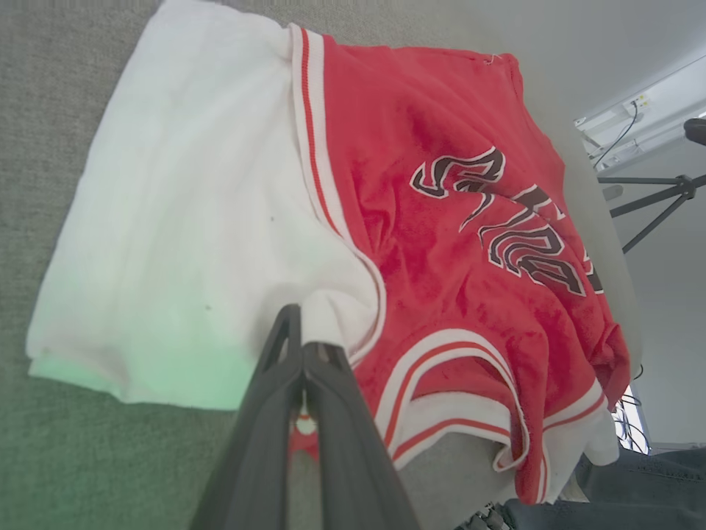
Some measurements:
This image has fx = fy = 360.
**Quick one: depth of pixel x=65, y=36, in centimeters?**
Approx. 10.5 centimeters

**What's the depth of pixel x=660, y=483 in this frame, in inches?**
Approx. 30.3 inches

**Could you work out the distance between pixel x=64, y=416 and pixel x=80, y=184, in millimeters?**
Approx. 68 millimeters

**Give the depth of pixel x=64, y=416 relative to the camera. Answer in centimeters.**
Approx. 9.2 centimeters

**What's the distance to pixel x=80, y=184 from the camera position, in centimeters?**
Approx. 9.9 centimeters

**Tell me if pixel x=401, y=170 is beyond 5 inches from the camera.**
Yep

